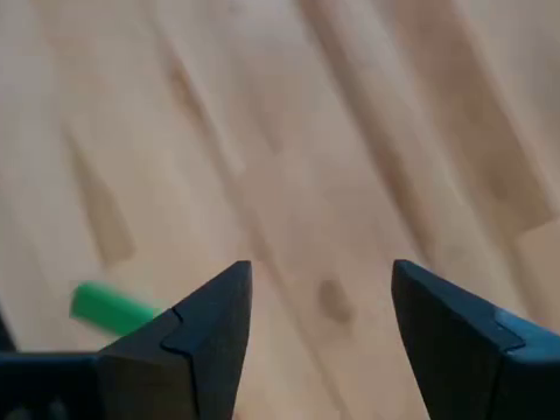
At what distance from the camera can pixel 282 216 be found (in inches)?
10.33

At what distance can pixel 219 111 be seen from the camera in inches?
10.52

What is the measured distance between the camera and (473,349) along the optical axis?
67 millimetres

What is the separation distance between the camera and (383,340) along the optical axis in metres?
0.254

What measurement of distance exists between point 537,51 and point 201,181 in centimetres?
23.3

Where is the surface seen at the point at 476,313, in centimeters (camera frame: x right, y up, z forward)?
(3.8, -2.0, 7.2)

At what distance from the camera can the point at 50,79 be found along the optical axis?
291mm

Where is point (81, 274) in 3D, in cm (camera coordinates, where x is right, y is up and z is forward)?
(-15.3, -5.0, 29.4)

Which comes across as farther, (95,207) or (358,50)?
(95,207)

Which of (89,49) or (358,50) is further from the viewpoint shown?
(89,49)

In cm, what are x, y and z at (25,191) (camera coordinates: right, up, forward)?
(-19.9, 1.4, 30.0)

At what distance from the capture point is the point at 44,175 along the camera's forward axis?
296mm

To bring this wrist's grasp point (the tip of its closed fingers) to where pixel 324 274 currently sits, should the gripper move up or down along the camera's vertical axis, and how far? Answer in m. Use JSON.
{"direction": "down", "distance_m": 0.025}

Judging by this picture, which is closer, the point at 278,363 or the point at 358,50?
the point at 358,50

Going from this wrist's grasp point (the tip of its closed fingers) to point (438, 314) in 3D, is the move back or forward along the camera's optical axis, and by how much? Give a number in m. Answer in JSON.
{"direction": "back", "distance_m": 0.030}

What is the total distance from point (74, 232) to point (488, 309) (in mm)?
297

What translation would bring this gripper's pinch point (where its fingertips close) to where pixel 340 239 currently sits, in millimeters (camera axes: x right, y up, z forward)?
(27, -1, 147)

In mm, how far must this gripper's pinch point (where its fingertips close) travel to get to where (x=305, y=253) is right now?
153

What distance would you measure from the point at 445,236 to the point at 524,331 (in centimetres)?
19.1

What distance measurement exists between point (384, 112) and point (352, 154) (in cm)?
3.4

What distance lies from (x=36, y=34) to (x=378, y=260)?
305 millimetres

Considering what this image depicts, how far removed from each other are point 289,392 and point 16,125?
29.0 cm

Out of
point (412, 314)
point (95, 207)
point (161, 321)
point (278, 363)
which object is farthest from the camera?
point (95, 207)

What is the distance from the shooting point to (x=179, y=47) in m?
0.271

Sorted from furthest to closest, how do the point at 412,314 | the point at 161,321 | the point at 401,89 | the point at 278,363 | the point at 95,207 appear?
the point at 95,207 > the point at 278,363 > the point at 401,89 > the point at 412,314 > the point at 161,321

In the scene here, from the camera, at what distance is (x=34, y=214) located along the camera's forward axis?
300 mm

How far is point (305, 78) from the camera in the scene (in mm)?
255
